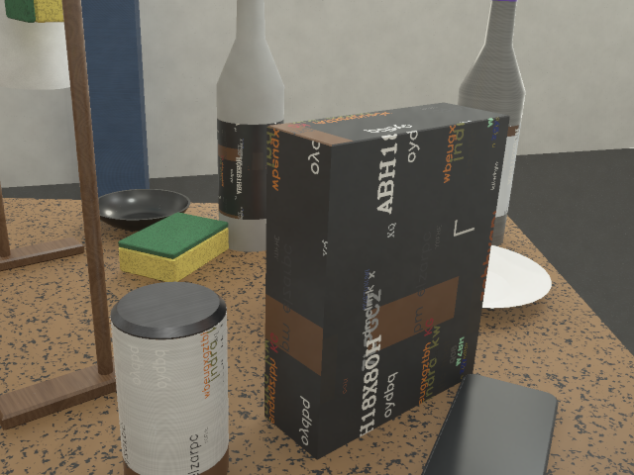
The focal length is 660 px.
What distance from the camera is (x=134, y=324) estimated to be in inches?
14.09

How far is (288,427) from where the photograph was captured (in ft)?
1.508

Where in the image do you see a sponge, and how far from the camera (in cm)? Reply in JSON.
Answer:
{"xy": [173, 246], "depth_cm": 68.7}

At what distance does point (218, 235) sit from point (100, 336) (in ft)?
0.884

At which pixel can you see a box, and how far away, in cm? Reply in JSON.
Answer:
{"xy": [374, 263], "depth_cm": 41.8}

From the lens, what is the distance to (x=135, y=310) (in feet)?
1.222

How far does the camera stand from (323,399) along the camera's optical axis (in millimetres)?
426

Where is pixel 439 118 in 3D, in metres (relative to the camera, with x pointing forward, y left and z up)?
(0.446, -0.082, 0.080)

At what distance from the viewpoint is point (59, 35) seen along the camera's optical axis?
566 millimetres

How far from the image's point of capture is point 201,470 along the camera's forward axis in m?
0.394

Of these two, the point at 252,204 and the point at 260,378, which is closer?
the point at 260,378

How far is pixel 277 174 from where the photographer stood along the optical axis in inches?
16.01

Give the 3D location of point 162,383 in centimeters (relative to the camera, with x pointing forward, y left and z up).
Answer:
(36.3, 8.5, -8.0)

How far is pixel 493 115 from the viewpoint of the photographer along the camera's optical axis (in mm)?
463

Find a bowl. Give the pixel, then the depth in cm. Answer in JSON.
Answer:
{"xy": [140, 207], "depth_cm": 88.0}

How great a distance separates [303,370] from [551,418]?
0.628ft

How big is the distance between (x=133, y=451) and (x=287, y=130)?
211 millimetres

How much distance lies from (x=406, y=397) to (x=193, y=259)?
1.012ft

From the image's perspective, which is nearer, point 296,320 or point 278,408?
point 296,320

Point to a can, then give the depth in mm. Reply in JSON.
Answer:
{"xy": [171, 379], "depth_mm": 363}

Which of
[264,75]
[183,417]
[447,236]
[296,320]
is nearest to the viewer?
[183,417]
